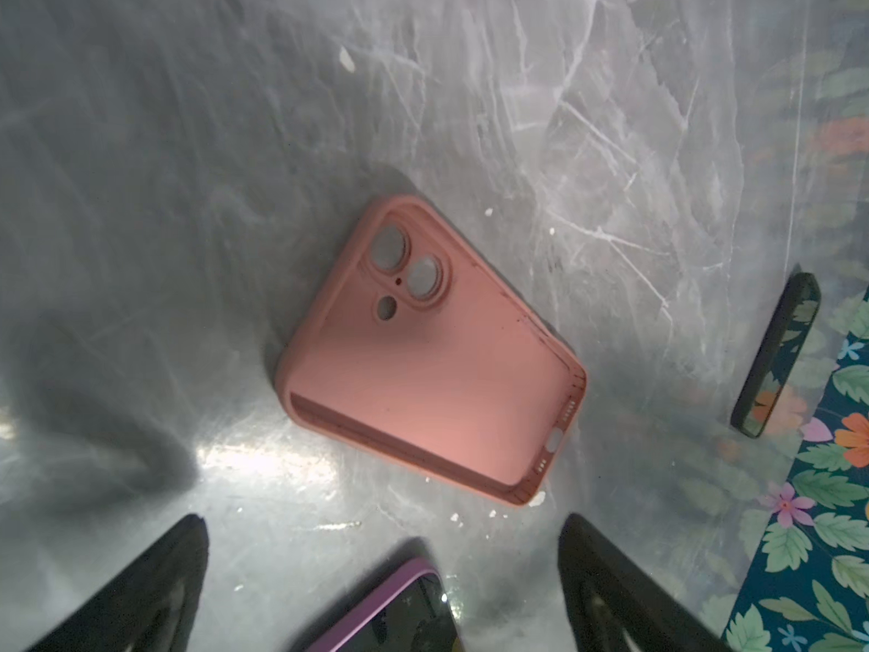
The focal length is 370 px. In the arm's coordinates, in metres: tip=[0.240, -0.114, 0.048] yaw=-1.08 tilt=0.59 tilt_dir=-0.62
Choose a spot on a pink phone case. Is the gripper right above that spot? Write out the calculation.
Pink phone case: pixel (428, 358)
Going straight down, the gripper lands at: (321, 459)
Offset right in the picture: about 0.043 m
Offset up in the picture: about 0.029 m
Picture right, in the arm's axes = (cos(yaw), sin(yaw)) = (cos(-1.08), sin(-1.08)) = (0.471, -0.882)
Picture up, in the arm's axes = (-sin(yaw), cos(yaw)) = (0.882, 0.471)
Move = offset right * picture right + offset up * picture up = 0.043 * (0.471, -0.882) + 0.029 * (0.882, 0.471) = (0.046, -0.024) m
Goal = tip + move = (0.240, -0.114) + (0.046, -0.024) = (0.286, -0.138) m
Length of the move = sqrt(0.046^2 + (-0.024)^2) = 0.052 m
Lined up (within 0.02 m)? 0.052 >= 0.02, so no
